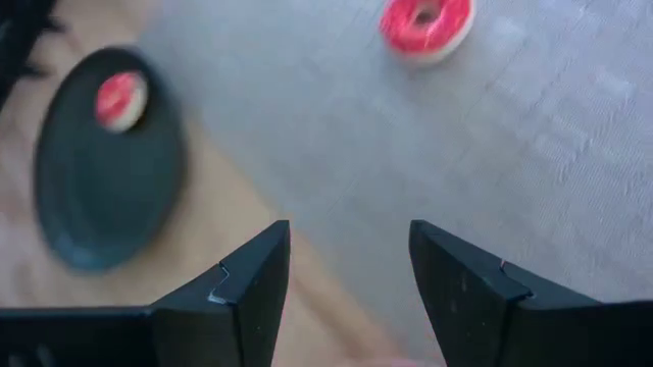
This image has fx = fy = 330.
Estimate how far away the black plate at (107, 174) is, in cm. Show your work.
Physical size ≈ 19.8 cm
Edges: (109, 48), (109, 267)
Size in pixels = 267 - 48 = 219 px
Distance from the camera = focal length * physical size / size in pixels = 330 * 19.8 / 219 = 29.8 cm
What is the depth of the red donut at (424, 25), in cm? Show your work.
Physical size ≈ 4.8 cm
Edges: (381, 31), (468, 31)
Size in pixels = 468 - 381 = 87 px
Distance from the camera = focal length * physical size / size in pixels = 330 * 4.8 / 87 = 18.2 cm
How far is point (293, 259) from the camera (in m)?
0.222
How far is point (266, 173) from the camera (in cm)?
23.7
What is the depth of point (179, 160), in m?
0.263
